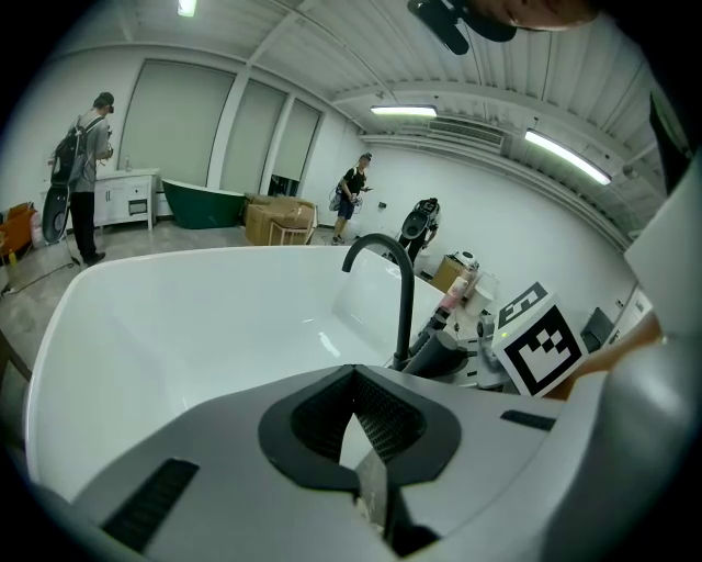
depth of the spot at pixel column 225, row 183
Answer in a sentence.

From the look of it, the spot at pixel column 225, row 183 is 2.3 m from the camera.

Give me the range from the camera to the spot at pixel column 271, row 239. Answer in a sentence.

From the look of it, the spot at pixel column 271, row 239 is 1.9 m from the camera.

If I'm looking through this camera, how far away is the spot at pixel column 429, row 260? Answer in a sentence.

The spot at pixel column 429, row 260 sits 3.3 m from the camera.

